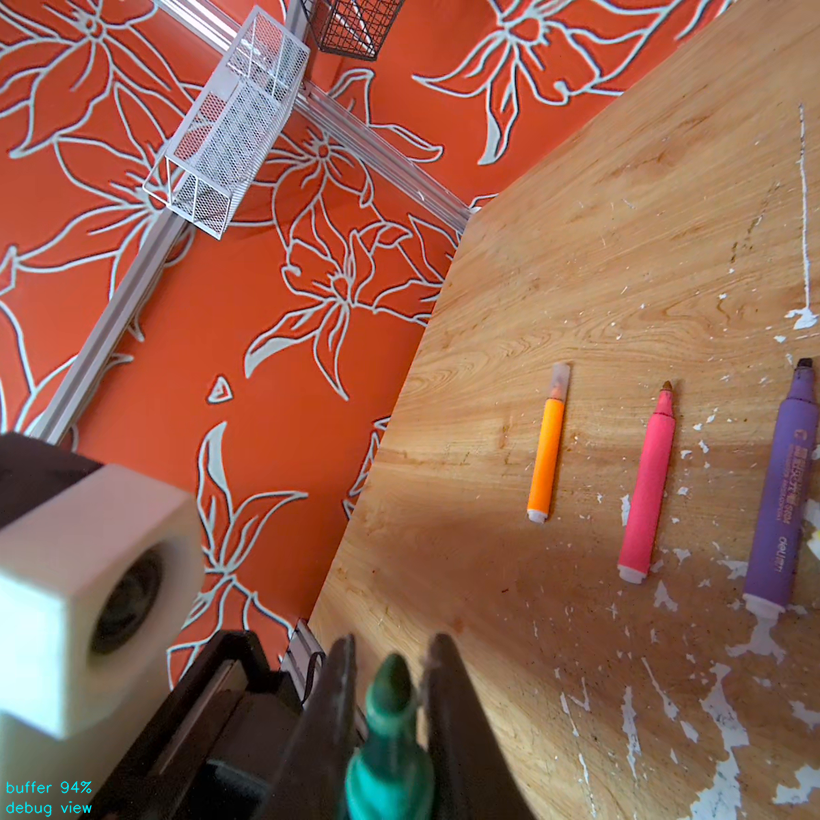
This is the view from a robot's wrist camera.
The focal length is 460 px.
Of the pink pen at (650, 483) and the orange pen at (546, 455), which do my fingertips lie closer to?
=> pink pen
